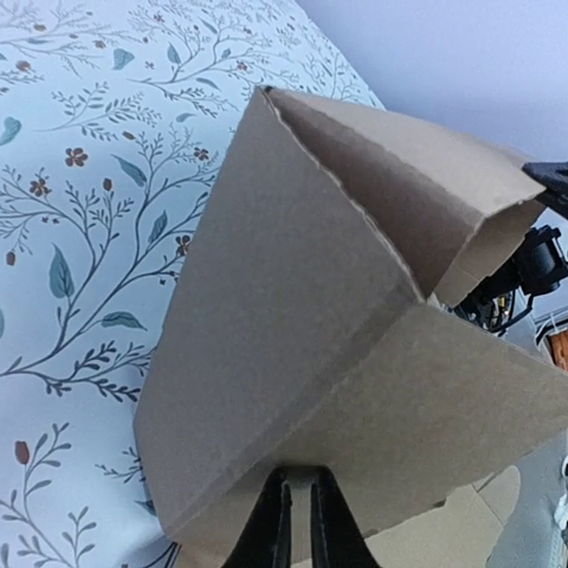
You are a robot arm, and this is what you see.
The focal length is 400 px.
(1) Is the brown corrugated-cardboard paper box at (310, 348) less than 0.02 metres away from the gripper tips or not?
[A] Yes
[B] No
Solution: B
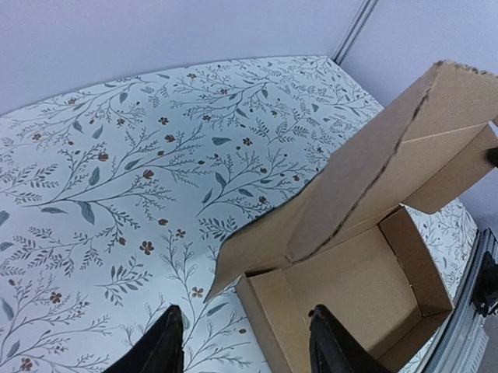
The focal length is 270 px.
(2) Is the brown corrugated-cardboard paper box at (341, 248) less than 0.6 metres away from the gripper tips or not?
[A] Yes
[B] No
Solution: A
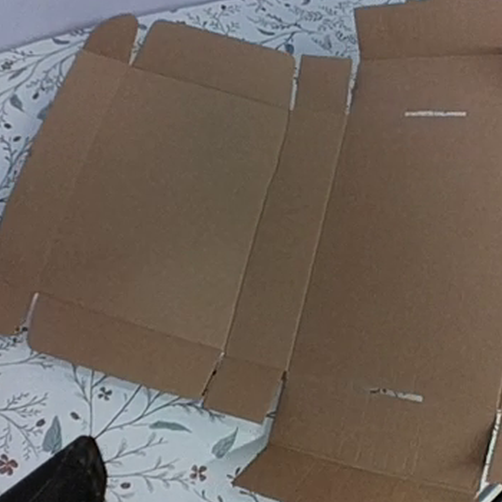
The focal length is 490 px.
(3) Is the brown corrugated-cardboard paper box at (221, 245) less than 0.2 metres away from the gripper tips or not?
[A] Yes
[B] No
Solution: B
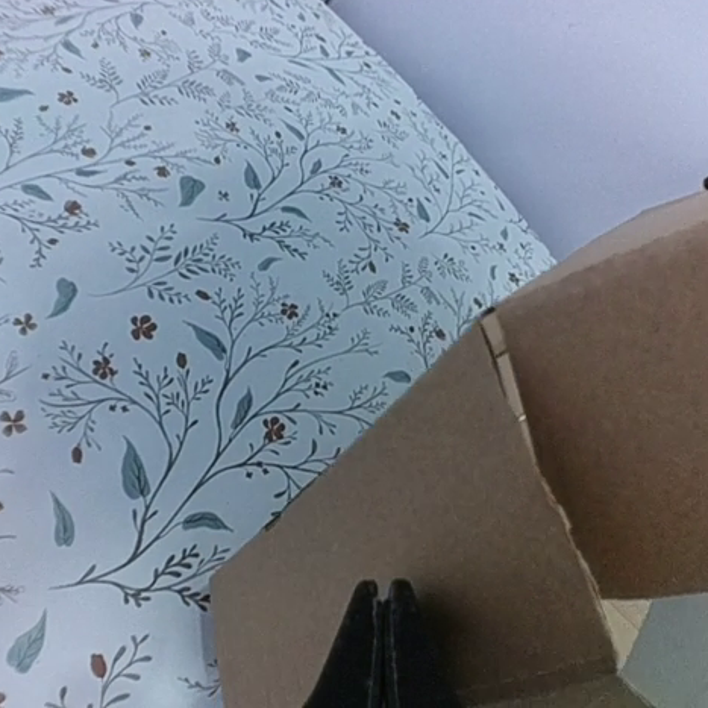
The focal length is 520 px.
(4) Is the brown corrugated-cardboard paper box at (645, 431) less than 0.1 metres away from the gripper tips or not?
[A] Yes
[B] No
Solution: A
